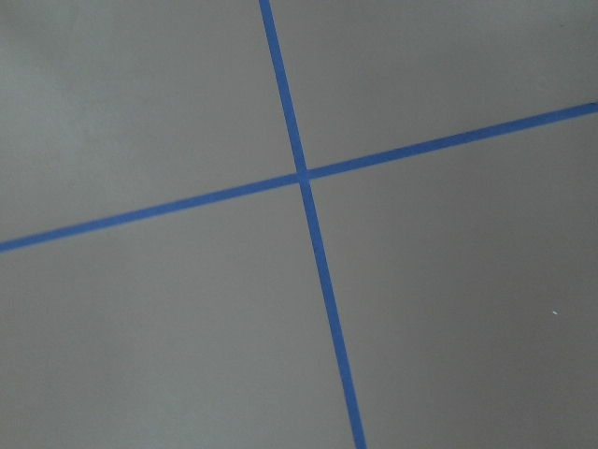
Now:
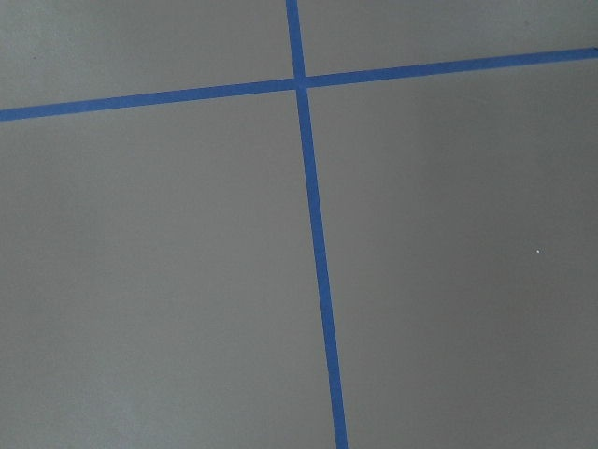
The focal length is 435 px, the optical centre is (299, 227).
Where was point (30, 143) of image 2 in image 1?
[74, 256]
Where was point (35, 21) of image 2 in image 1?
[70, 149]
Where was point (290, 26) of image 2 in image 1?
[288, 125]
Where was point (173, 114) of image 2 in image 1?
[192, 217]
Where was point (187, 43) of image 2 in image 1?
[199, 152]
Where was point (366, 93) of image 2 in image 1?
[365, 177]
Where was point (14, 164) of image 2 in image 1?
[63, 275]
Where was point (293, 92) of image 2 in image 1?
[297, 184]
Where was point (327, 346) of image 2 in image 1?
[353, 423]
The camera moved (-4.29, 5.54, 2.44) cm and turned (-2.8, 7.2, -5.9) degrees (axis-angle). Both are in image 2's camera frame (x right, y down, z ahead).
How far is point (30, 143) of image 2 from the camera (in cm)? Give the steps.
In image 1: (74, 256)
Lens distortion: small
Without the rotation = (74, 256) rotated by (2.8, -7.2, 5.9) degrees = (-1, 208)
Shift in y = 208 - 143 = 65 px
Pixels from centre = 208 - 227 = -19 px
Depth = (focal length * move down - pixels from centre * move ahead) / shift = (435 * 5.54 - (-19) * 2.44) / 65 = (2409.9 - (-46.36)) / 65 = 2456.26 / 65 = 37.8 cm
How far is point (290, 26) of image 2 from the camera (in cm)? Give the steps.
In image 1: (288, 125)
Lens distortion: small
Without the rotation = (288, 125) rotated by (2.8, -7.2, 5.9) degrees = (244, 98)
Shift in y = 98 - 26 = 72 px
Pixels from centre = 98 - 227 = -129 px
Depth = (focal length * move down - pixels from centre * move ahead) / shift = (435 * 5.54 - (-129) * 2.44) / 72 = (2409.9 - (-314.76)) / 72 = 2724.66 / 72 = 37.8 cm
